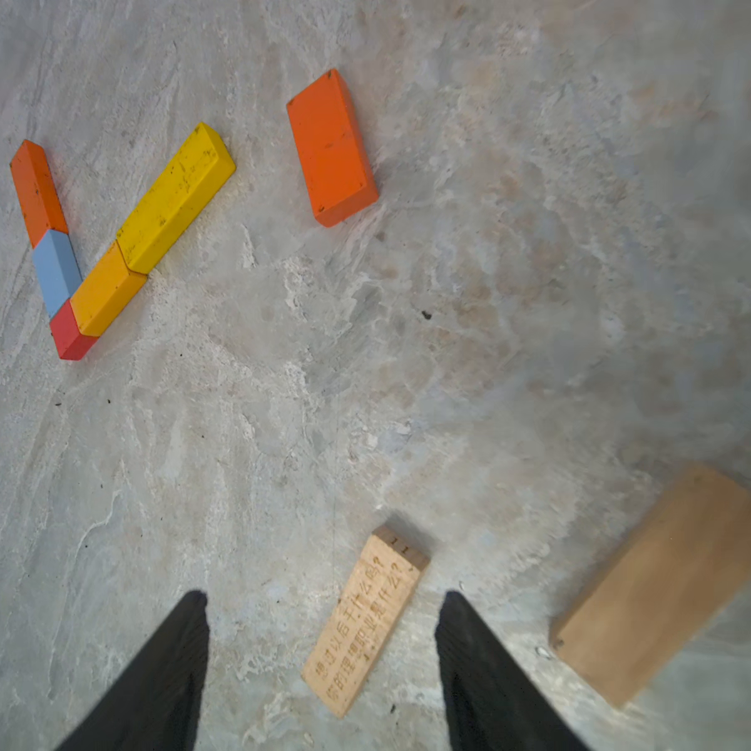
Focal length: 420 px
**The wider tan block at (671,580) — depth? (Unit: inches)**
Depth: 5.2 in.

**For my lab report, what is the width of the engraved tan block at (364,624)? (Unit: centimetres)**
Close to 2.5 cm.

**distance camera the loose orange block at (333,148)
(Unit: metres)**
The depth is 0.196 m.

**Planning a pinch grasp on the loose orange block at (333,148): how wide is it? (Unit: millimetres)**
Close to 33 mm.

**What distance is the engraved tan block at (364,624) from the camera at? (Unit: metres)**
The camera is 0.180 m from the engraved tan block at (364,624).

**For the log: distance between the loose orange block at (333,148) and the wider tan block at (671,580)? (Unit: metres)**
Looks like 0.201 m.

